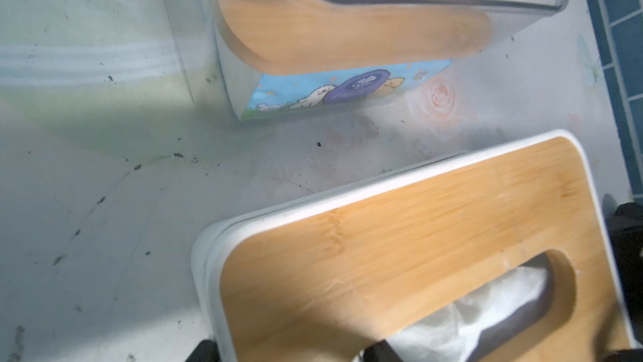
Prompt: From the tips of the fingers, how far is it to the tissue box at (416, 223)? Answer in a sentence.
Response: The tissue box at (416, 223) lies roughly 62 mm from the fingertips.

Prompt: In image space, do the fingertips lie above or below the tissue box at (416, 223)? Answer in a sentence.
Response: The fingertips appear below the tissue box at (416, 223) in the frame.

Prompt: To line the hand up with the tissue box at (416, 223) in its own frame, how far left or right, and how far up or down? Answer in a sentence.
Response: Aligning the claw with the tissue box at (416, 223) in gripper coordinates takes 48 mm to the right and 30 mm up.

